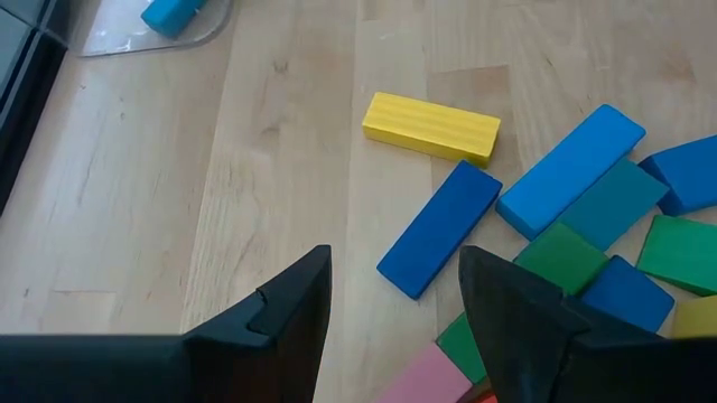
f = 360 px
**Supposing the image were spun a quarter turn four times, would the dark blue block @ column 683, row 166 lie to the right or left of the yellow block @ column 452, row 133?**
right

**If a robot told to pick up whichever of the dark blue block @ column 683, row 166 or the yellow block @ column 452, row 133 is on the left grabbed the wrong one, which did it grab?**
the dark blue block

